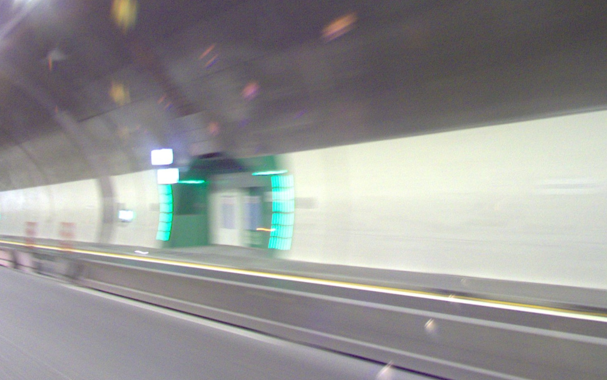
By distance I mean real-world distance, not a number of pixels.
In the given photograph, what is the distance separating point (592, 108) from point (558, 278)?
2.91 meters

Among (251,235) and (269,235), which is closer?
(269,235)

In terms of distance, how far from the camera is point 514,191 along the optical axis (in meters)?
8.31

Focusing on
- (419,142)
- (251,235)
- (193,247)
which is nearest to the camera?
(419,142)

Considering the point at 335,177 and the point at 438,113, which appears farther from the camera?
the point at 335,177

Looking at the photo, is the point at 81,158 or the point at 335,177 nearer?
the point at 335,177

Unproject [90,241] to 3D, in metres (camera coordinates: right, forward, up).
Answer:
(-10.32, 19.64, -2.45)

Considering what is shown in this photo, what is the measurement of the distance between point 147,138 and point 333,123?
26.8 feet

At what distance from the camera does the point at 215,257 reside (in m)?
13.0

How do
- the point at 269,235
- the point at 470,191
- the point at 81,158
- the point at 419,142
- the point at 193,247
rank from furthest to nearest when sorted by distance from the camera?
the point at 81,158
the point at 193,247
the point at 269,235
the point at 419,142
the point at 470,191

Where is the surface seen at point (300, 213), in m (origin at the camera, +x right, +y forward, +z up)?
(-0.09, 11.71, -0.64)

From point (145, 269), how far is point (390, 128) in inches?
287

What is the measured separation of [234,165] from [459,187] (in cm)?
807

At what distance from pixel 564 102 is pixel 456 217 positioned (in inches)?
111

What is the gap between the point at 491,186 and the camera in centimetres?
856

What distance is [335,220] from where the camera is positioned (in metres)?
10.9

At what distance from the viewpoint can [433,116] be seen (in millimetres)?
9069

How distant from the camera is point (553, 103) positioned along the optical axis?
7.72m

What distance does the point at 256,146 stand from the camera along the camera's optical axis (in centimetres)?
1242

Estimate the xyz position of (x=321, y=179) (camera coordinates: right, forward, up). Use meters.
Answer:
(0.48, 11.22, 0.28)

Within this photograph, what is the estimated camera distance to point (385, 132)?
981cm

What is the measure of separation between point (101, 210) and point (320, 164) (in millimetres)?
13196

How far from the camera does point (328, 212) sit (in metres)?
11.1
